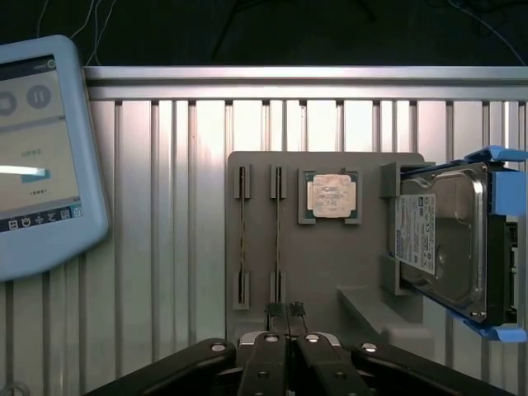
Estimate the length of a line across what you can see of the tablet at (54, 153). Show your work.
Actual span ≈ 22.6 cm
Edges: (54, 35), (54, 266)
Span in pixels = 266 − 35 = 231 px
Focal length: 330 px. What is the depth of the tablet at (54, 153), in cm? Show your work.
Distance from the camera = focal length × actual span / span in pixels = 330 × 22.6 / 231 = 32.3 cm
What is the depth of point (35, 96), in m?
0.318
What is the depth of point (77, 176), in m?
0.313
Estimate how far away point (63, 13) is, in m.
1.182
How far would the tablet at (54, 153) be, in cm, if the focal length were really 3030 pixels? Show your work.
Distance from the camera = focal length × actual span / span in pixels = 3030 × 22.6 / 231 = 296.4 cm
